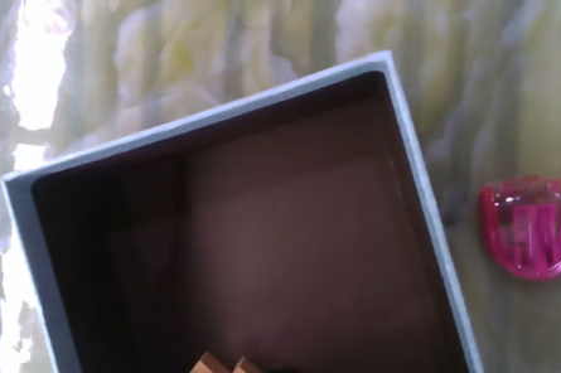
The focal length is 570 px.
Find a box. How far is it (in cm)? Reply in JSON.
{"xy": [233, 237], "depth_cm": 26.7}
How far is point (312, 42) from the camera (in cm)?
25.7
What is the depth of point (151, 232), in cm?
27.4
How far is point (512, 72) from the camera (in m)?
0.241
